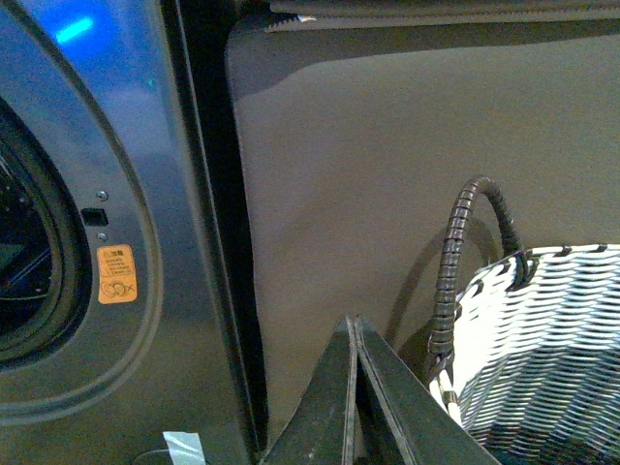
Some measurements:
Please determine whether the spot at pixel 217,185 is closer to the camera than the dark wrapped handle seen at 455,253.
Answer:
No.
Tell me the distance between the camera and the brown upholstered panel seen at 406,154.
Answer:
Approx. 11.2 inches.
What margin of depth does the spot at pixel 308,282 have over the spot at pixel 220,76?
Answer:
Approx. 2.0 inches.
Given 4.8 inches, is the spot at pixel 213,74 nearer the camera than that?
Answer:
No.
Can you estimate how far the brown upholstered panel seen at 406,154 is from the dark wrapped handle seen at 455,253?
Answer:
Approx. 4.3 inches.
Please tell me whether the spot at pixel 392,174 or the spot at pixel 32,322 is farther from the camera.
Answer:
The spot at pixel 32,322.
